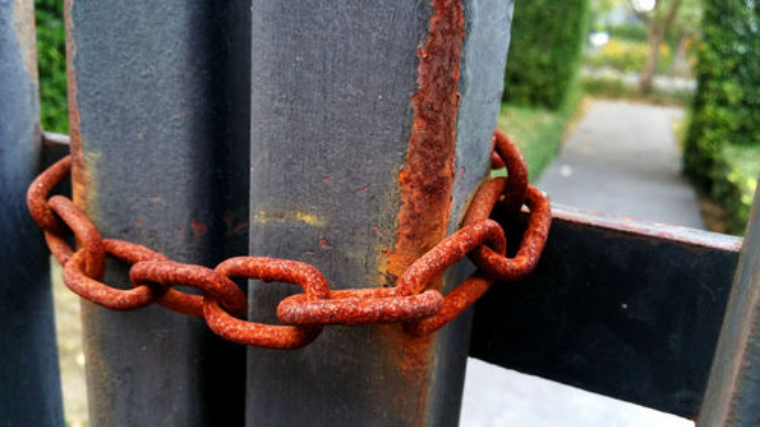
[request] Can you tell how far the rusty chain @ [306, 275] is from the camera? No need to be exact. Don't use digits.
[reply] Thirty-one centimetres.
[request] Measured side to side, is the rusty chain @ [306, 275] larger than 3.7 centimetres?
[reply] No.
